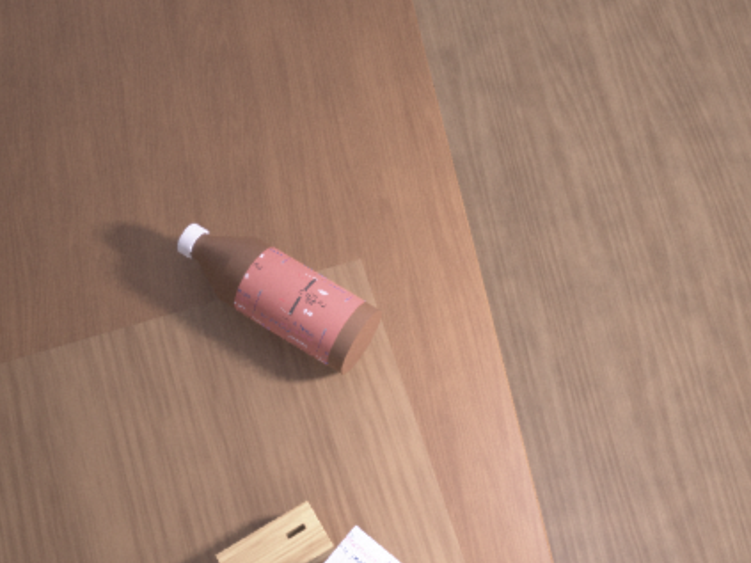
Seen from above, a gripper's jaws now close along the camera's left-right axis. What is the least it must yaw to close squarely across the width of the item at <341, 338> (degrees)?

about 56 deg

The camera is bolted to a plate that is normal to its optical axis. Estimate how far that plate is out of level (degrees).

about 23 deg

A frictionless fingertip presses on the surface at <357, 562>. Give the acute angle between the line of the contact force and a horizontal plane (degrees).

about 90 deg

